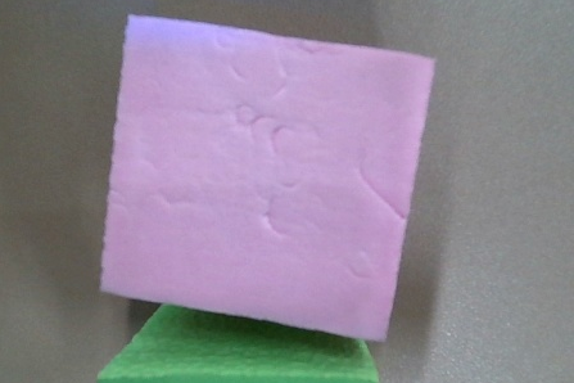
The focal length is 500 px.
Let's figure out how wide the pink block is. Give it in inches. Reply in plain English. The real-world width of the pink block is close to 2.4 in.
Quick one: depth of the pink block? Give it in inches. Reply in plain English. Measured from the camera, the pink block is 4.0 in away.
